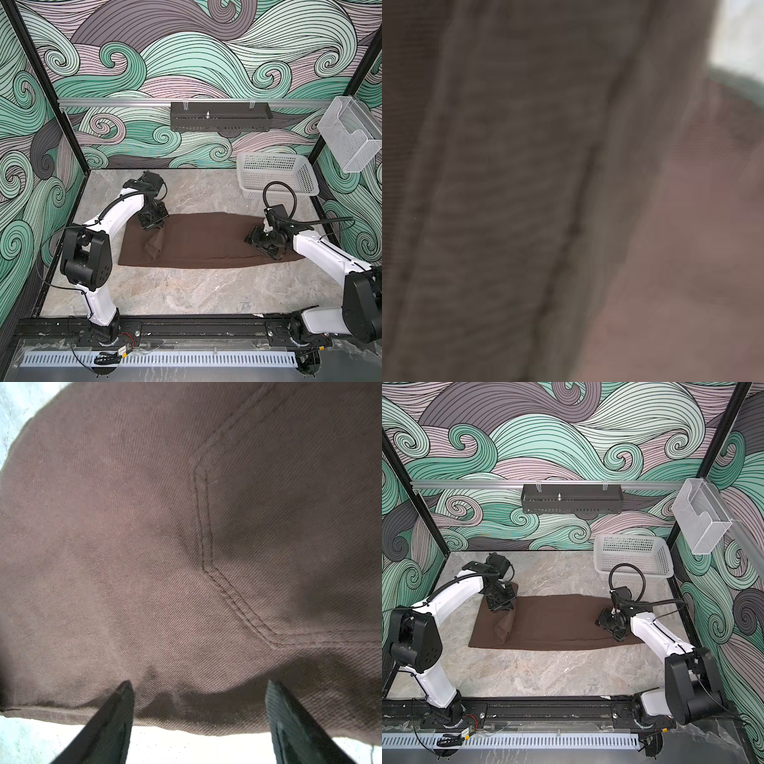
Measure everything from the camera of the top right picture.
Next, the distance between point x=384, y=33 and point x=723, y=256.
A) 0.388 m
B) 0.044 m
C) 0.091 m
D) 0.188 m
D
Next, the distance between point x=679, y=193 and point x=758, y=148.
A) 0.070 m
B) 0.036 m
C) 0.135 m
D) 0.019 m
B
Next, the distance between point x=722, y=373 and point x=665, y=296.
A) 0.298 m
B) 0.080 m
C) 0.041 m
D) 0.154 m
B
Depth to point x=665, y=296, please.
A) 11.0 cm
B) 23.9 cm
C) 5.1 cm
B
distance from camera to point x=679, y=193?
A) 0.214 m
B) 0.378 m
A
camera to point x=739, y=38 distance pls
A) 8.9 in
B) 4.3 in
A
